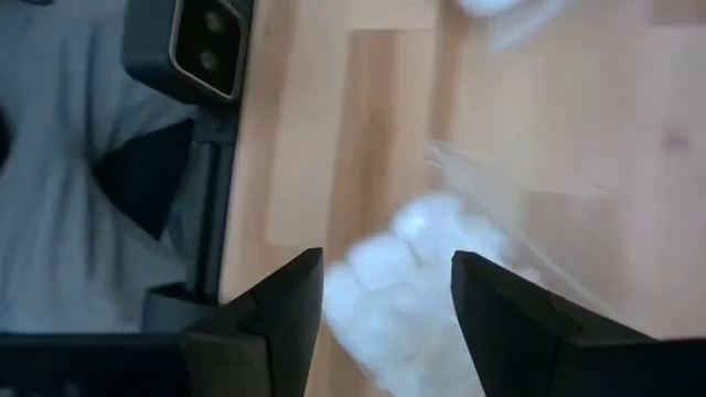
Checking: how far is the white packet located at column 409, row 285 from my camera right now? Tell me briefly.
Close to 0.154 meters.
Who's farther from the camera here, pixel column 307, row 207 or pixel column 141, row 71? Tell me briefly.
Pixel column 307, row 207 is deeper.
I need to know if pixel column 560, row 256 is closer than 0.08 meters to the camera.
nope
